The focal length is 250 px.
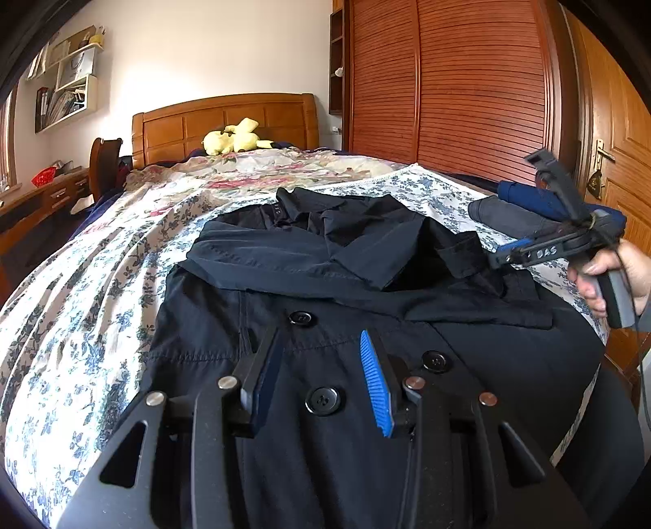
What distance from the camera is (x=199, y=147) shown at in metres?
1.46

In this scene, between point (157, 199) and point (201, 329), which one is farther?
point (157, 199)

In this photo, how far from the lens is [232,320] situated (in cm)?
23.4

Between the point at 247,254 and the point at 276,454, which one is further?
the point at 247,254

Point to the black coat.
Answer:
[366, 407]

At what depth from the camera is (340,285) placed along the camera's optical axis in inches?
10.77

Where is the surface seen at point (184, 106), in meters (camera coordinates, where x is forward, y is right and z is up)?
(1.315, -1.010, 1.197)

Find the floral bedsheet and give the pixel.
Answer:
(81, 326)

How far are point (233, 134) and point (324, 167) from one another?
33.81 inches

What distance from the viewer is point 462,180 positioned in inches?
30.63

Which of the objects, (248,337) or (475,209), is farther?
(475,209)

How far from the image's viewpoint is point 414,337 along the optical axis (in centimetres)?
20.6

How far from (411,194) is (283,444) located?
2.372 ft

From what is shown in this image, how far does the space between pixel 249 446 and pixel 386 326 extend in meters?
0.16

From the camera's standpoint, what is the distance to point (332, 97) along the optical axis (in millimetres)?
1770

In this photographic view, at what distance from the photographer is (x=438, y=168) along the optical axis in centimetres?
101.9

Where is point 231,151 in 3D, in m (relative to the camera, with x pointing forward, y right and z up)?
(1.421, -0.600, 0.773)

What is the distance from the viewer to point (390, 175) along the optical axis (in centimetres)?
82.2

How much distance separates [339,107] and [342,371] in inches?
84.17
